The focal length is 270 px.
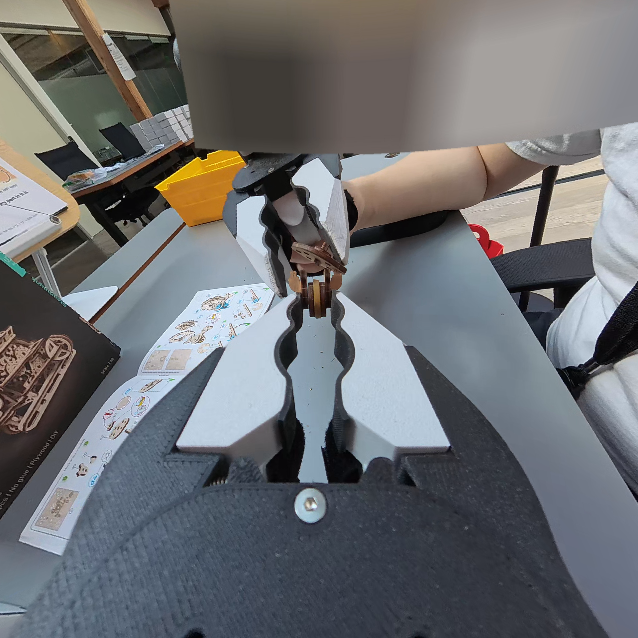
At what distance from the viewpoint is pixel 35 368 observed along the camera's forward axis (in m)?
0.27

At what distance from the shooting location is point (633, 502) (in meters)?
0.14

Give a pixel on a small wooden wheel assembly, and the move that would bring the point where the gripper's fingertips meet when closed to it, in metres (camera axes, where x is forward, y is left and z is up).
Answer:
(315, 298), offset (-0.017, 0.001, -0.004)

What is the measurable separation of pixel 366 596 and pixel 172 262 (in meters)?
0.60

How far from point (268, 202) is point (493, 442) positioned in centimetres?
18.4

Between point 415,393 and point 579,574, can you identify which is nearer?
point 415,393

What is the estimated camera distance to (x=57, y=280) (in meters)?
3.12

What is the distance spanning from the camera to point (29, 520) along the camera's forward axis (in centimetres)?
22.4

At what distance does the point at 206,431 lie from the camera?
67 millimetres

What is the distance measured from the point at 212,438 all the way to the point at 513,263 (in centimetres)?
51.5

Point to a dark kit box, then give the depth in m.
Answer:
(34, 379), 0.264 m

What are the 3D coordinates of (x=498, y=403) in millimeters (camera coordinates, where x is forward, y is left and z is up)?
(189, -126, -60)

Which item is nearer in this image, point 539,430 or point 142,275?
point 539,430

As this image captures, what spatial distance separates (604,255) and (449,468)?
29.0cm

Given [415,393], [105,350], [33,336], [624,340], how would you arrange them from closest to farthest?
[415,393]
[624,340]
[33,336]
[105,350]

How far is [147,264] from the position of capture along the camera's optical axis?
0.56 meters

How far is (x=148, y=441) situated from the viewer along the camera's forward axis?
6.5 cm

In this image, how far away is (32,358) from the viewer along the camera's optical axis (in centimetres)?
26.4

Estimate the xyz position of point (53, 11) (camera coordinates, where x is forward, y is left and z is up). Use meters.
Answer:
(4.037, 4.012, 4.644)

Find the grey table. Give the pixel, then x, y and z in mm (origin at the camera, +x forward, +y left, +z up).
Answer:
(431, 345), at (236, -100, -23)
